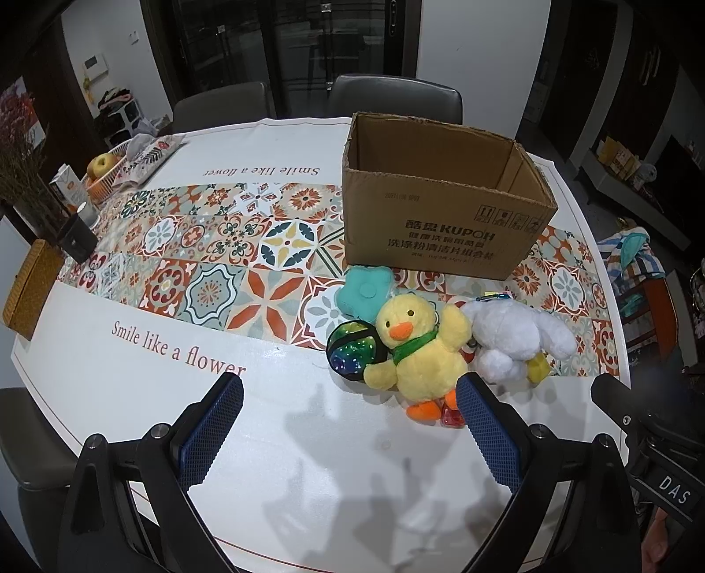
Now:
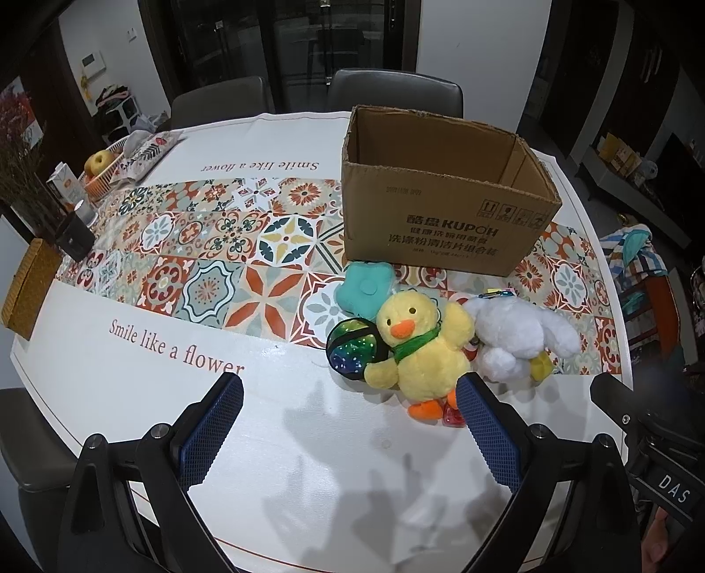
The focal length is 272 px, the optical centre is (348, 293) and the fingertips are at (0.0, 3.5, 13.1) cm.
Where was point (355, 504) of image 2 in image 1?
[356, 508]
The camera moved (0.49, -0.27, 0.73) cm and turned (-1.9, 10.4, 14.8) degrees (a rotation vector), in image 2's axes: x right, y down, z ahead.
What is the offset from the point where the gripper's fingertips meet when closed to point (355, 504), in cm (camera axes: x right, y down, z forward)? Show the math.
Same point in image 1: (356, 508)
Lens distortion: too large to triangulate
Depth ≈ 20.2 cm
Right of the camera ≈ 0.6 cm
Down from the camera ≈ 20.2 cm
From the fingertips = (right, down, depth) - fingertips = (0.6, 20.2, 20.2) - (0.0, 3.5, 13.1) = (0.6, 16.7, 7.1) cm
Between the fingers? no
